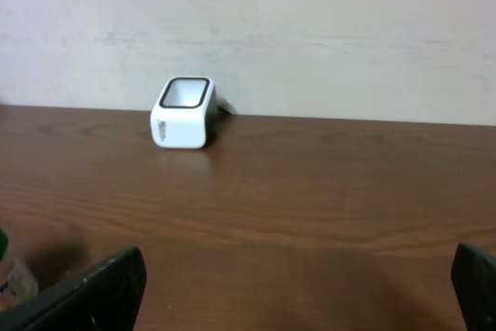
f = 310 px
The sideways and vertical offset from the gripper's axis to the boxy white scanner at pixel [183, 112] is 17.4 centimeters to the left and 5.3 centimeters down.
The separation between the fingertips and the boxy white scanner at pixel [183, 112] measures 42.6 centimeters.
